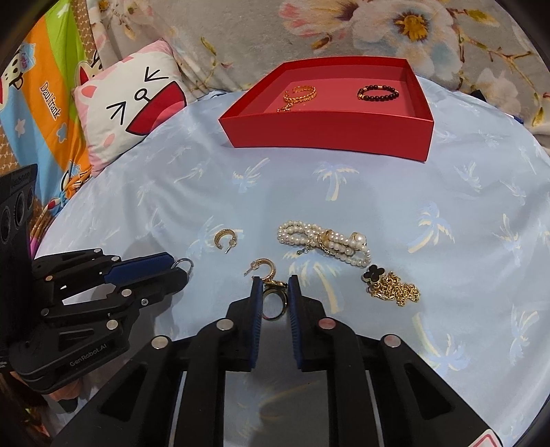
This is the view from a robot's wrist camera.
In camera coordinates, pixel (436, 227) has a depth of 12.9 centimetres.
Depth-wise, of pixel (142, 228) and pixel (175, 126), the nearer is pixel (142, 228).
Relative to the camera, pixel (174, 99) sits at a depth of 45.0 centimetres.
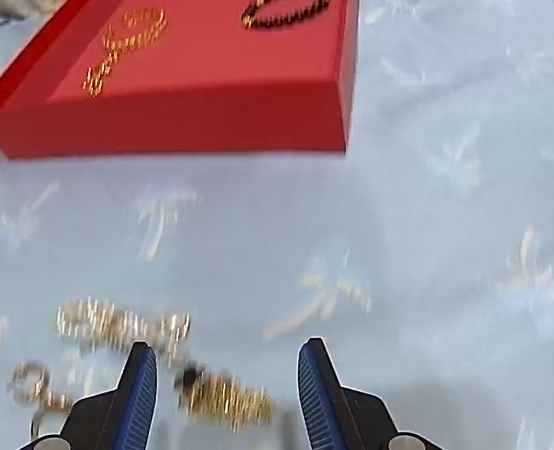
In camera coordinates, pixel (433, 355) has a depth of 17.0 centimetres.
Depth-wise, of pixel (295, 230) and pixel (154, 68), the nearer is pixel (295, 230).
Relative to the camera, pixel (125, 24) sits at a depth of 40.1 centimetres.
